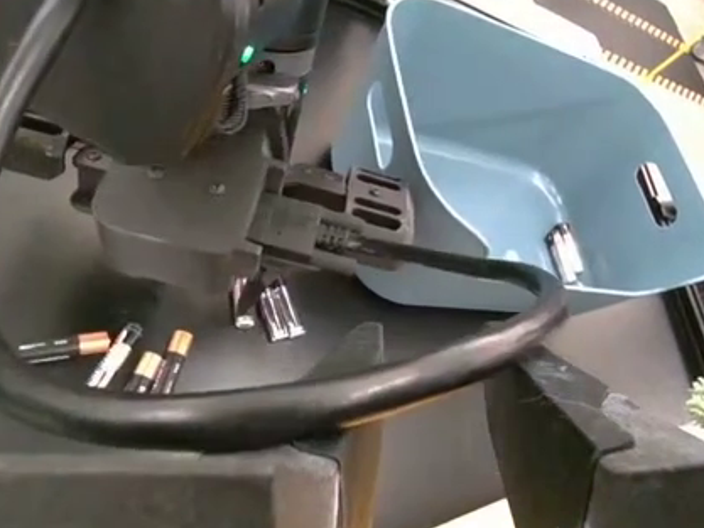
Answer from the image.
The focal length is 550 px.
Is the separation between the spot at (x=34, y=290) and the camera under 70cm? Yes.
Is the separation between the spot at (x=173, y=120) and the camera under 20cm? Yes.
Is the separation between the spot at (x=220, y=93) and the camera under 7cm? No.
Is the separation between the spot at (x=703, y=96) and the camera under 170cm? No.
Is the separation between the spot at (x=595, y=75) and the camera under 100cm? Yes.
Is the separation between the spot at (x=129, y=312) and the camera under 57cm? Yes.
